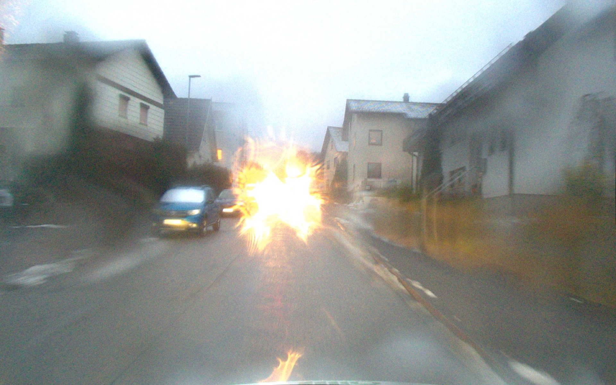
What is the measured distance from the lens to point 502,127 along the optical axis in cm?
1550

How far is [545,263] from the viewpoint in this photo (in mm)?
8447

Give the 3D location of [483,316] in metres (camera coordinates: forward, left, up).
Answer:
(6.09, -2.00, -1.42)

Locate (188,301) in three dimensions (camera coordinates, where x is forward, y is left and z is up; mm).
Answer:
(7176, 1732, -1485)

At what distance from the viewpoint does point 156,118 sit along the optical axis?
3134 centimetres

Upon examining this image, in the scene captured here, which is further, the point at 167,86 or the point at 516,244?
the point at 167,86

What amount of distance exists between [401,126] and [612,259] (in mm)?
39710

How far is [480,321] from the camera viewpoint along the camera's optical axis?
5.83m

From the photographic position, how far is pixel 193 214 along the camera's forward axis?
52.9 ft

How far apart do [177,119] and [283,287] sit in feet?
123

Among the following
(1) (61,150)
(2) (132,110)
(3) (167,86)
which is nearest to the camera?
(1) (61,150)

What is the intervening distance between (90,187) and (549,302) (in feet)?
55.0

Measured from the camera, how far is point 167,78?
31687 millimetres

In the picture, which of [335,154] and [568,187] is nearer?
[568,187]

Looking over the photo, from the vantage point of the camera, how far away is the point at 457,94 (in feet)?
57.4

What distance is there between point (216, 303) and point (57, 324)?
1967 millimetres

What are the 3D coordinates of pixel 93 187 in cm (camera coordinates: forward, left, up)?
(1906, 806, 6)

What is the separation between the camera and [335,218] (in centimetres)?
2625

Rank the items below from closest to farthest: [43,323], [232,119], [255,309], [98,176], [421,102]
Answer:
[43,323] < [255,309] < [98,176] < [421,102] < [232,119]

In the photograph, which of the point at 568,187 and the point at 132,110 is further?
the point at 132,110

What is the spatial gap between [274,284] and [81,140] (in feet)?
41.9

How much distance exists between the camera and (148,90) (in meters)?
30.7

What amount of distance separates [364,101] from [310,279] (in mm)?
41120
